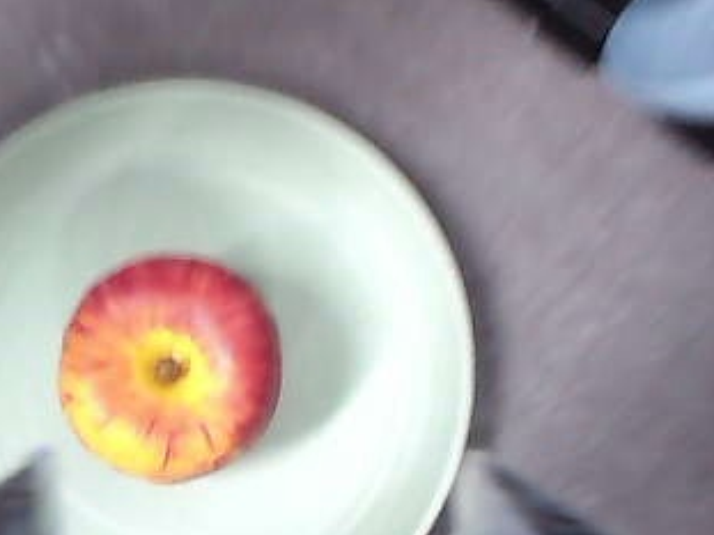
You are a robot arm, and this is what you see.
Query: How broad is the apple? A rough figure will do.
Result: 6 centimetres
